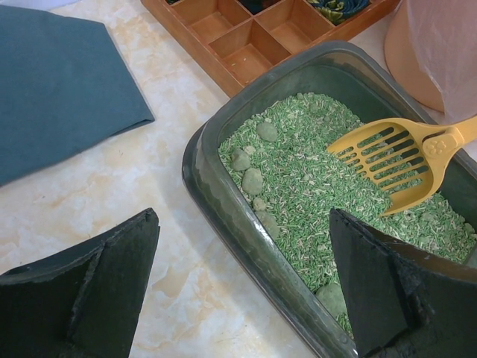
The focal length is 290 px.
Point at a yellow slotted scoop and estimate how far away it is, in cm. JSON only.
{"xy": [405, 154], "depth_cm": 33.4}
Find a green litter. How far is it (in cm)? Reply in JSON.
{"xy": [302, 182], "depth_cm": 33.6}
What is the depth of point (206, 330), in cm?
30.7
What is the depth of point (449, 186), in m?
0.339
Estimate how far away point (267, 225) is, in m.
0.316
